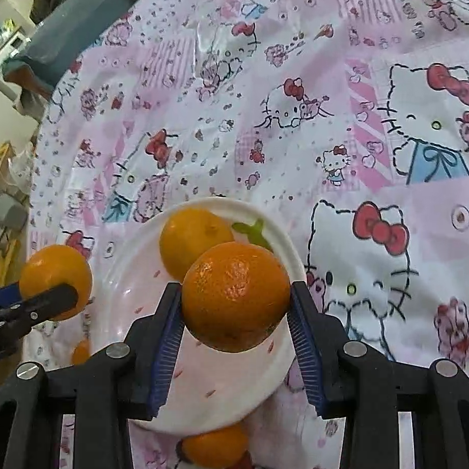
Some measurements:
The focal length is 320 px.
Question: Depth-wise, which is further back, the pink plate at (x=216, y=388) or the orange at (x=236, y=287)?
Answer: the pink plate

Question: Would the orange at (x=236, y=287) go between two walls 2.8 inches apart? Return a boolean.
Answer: true

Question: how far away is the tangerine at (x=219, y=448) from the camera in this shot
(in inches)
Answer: 6.4 inches

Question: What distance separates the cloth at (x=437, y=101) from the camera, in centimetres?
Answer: 21.8 centimetres

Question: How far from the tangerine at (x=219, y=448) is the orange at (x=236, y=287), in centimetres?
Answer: 14.2 centimetres

